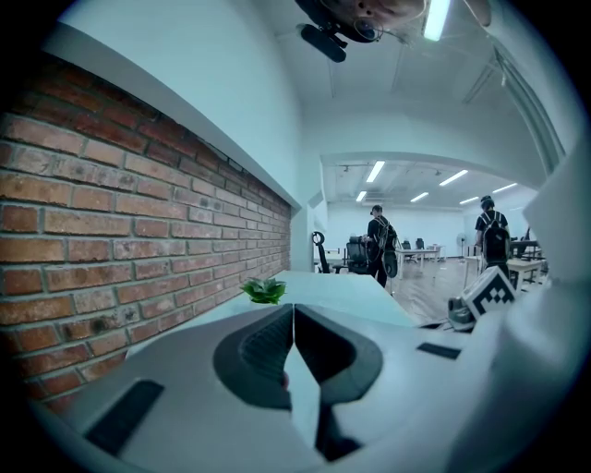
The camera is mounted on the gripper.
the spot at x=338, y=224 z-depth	4.94 m
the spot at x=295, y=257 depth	1.56 m
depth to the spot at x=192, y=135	0.38 m
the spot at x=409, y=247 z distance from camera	4.40 m
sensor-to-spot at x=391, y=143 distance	1.34 m
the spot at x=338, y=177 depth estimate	4.21 m
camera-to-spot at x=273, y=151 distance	0.79 m
